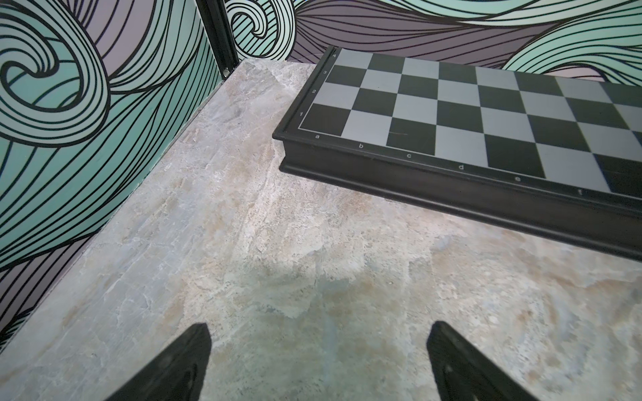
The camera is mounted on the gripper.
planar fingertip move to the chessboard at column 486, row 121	15.8 centimeters right and 5.8 centimeters up
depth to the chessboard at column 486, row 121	21.0 centimeters
